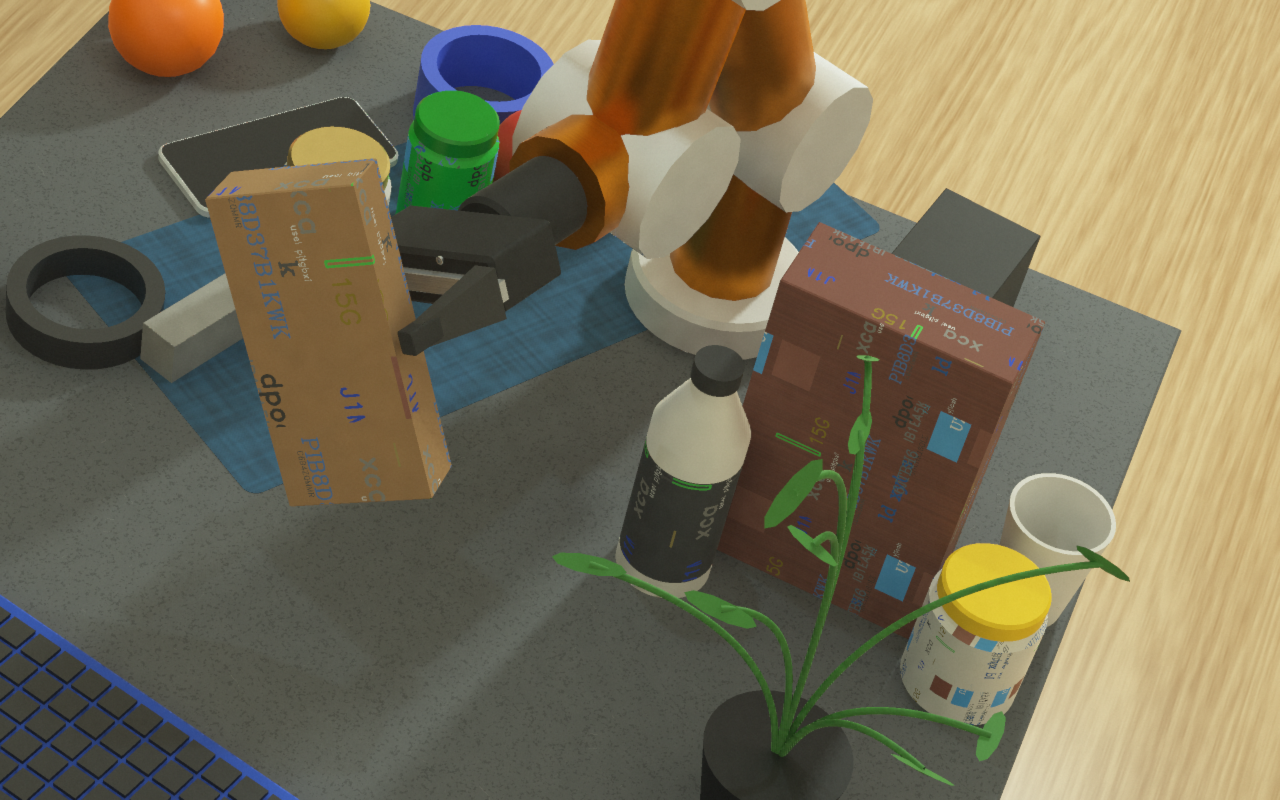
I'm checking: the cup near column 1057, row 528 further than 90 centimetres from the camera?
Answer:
Yes.
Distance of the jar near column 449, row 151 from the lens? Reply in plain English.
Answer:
Depth: 178 centimetres.
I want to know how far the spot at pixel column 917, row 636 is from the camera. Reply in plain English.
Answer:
Around 161 centimetres.
